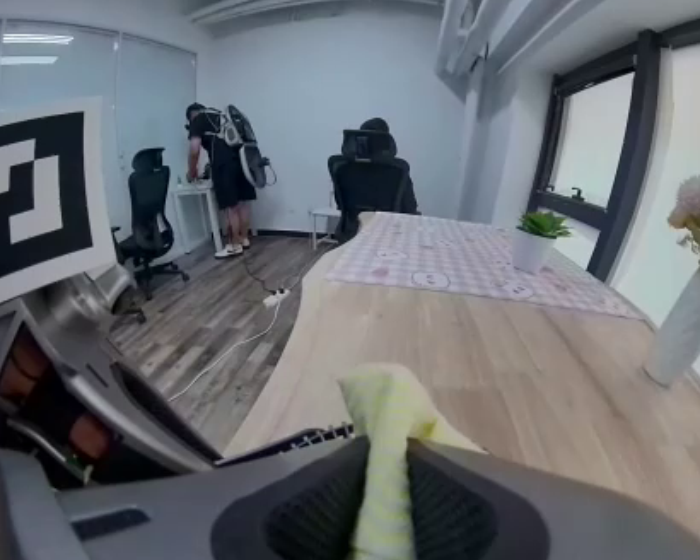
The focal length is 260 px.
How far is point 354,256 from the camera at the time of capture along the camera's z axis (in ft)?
2.05

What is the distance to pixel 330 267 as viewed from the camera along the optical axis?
22.10 inches

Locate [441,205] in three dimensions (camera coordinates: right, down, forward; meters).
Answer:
(1.044, -0.890, 2.882)

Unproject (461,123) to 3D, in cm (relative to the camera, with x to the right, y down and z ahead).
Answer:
(116.2, -175.4, 250.0)

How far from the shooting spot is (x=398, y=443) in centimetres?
9.0

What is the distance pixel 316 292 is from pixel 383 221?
635mm

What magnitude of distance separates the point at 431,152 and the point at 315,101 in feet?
4.84

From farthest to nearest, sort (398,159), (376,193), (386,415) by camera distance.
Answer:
1. (376,193)
2. (398,159)
3. (386,415)

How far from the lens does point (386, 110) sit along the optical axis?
2.67 m

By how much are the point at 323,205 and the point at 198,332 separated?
217.6 centimetres

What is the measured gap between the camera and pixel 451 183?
2760 mm

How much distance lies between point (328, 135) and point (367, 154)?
170.8 cm

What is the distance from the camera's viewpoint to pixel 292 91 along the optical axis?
2817mm

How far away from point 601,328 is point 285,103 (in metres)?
3.61

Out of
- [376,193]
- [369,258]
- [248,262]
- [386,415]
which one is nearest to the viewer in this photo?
[386,415]

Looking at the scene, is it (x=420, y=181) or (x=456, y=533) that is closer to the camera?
(x=456, y=533)

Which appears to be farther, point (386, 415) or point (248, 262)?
point (248, 262)

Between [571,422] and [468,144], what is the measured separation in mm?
2764

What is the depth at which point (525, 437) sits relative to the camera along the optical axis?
180 mm

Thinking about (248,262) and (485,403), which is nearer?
(485,403)

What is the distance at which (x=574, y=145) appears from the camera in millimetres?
1247

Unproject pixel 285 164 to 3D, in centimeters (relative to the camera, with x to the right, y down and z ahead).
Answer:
(-81.9, -145.2, 318.4)

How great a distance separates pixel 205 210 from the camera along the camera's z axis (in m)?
3.31
